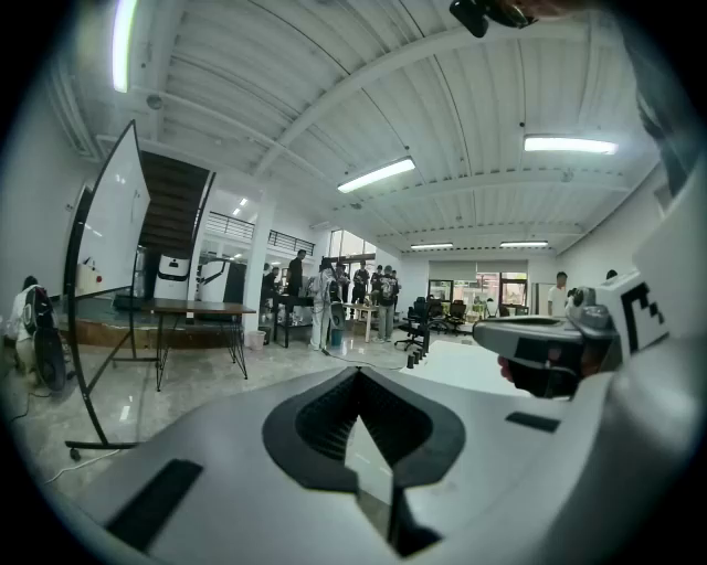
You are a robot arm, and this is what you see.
Q1. how about the spot at pixel (463, 257), is it farther than 2.5 m from the camera
Options: Yes | No
A1. Yes

Q2. Q: distance between the spot at pixel (408, 223) and the spot at pixel (401, 365)?
Options: 4.70 m | 9.64 m | 6.73 m | 3.28 m
A2. 3.28 m

Q3. Verify: the spot at pixel (408, 223) has smaller depth from the camera than the spot at pixel (320, 156).
Options: No | Yes
A3. No

Q4. From the camera, how far is the spot at pixel (401, 365)?
Options: 4.59 m | 2.35 m
A4. 2.35 m

Q5. Looking at this photo, what's the depth of the spot at pixel (426, 217)?
Options: 3.56 m | 9.48 m | 2.18 m | 5.81 m
A5. 3.56 m

Q6. How far is the spot at pixel (320, 156) away from the spot at pixel (426, 217)?
Options: 3.83 m | 1.81 m | 2.63 m
A6. 2.63 m

Q7. Distance from the spot at pixel (463, 257) to the spot at pixel (337, 312)?
Options: 4.54 m | 2.17 m | 1.04 m
A7. 4.54 m

